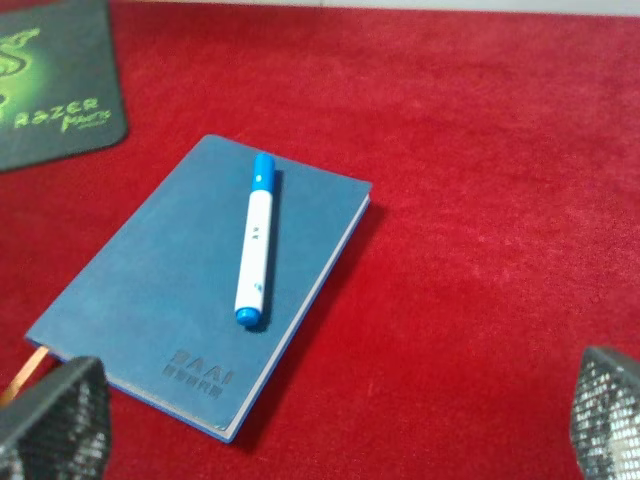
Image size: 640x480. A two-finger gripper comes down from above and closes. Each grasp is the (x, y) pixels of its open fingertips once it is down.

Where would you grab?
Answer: [[233, 236], [286, 235]]

